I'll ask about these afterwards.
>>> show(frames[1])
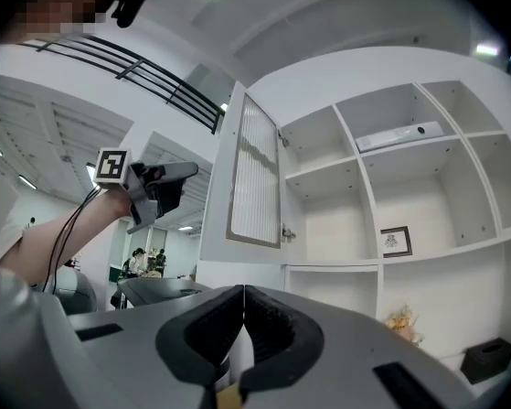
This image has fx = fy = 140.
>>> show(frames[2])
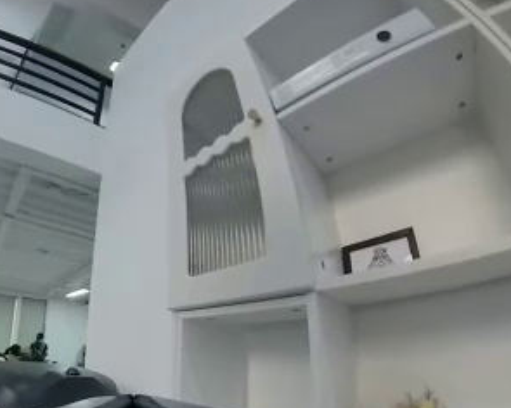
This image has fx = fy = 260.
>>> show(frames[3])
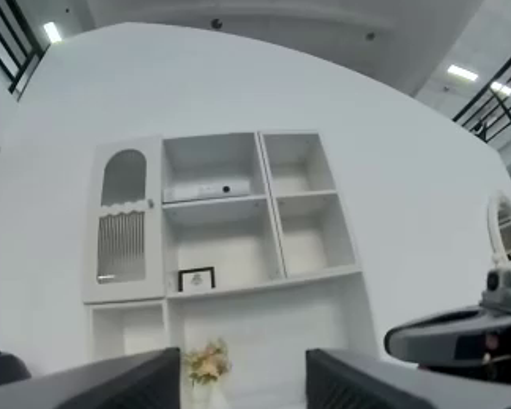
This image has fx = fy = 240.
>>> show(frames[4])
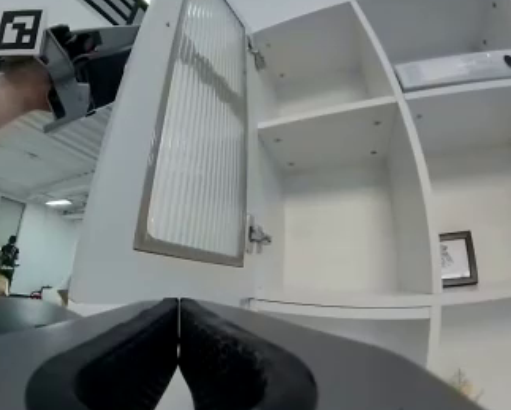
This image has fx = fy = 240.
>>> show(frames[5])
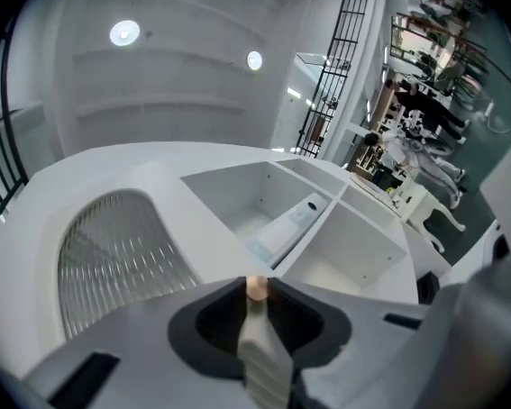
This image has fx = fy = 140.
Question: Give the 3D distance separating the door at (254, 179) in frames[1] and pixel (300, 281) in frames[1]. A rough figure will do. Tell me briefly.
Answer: About 16 in, straight-line.

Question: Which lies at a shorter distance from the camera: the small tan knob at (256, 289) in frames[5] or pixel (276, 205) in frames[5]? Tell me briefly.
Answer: The small tan knob at (256, 289) in frames[5], it seems.

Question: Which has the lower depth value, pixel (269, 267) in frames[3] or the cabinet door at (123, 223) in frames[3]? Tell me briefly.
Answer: The cabinet door at (123, 223) in frames[3], it seems.

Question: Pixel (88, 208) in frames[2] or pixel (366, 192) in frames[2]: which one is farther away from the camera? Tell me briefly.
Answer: Looks like pixel (88, 208) in frames[2].

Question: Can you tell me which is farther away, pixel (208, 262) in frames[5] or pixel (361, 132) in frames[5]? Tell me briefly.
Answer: Pixel (361, 132) in frames[5] is farther.

